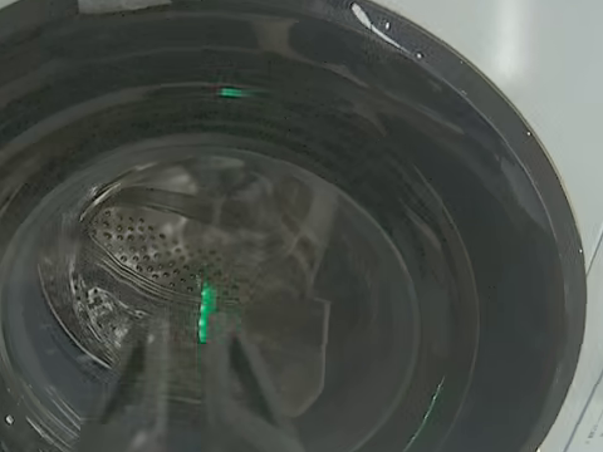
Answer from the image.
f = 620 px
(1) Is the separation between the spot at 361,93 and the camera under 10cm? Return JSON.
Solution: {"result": false}
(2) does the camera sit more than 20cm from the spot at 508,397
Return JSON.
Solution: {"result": true}
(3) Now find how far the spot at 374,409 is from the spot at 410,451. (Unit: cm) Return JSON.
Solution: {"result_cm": 3.9}
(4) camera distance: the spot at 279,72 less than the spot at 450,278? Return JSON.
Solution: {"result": true}
